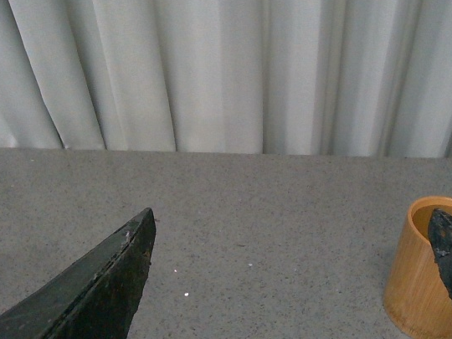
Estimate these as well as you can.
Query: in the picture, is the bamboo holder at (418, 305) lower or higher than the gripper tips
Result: In the picture, the bamboo holder at (418, 305) appears lower than the gripper tips.
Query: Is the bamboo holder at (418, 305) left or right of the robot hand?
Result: From what I can see, right.
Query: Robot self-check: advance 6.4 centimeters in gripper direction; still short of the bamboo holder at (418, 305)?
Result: Yes
